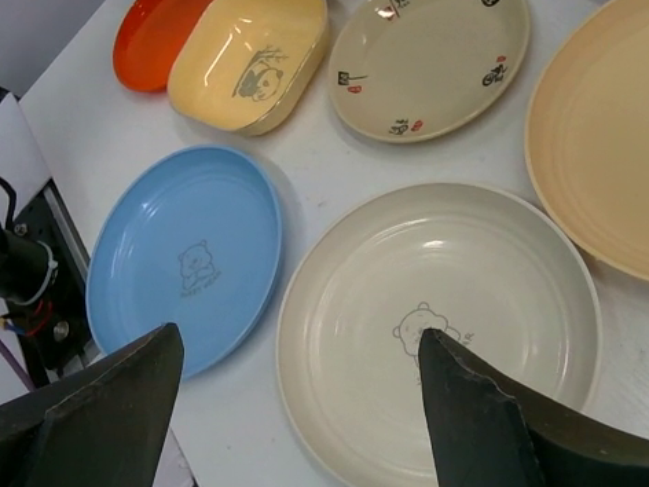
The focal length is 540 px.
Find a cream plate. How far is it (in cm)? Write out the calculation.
Location: (464, 260)
Edges: (297, 430), (566, 239)
Size in the image = sqrt((566 - 297)^2 + (430 - 239)^2) = 330 px
True size: about 19.7 cm
Distance from the camera = focal length * true size / size in the image = 540 * 19.7 / 330 = 32.2 cm
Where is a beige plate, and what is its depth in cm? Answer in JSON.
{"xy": [644, 125], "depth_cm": 31.5}
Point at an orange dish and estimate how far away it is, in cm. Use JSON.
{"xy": [158, 24], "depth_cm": 57.1}
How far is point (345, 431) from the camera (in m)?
0.342
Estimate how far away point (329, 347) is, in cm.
36.9
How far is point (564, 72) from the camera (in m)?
0.334
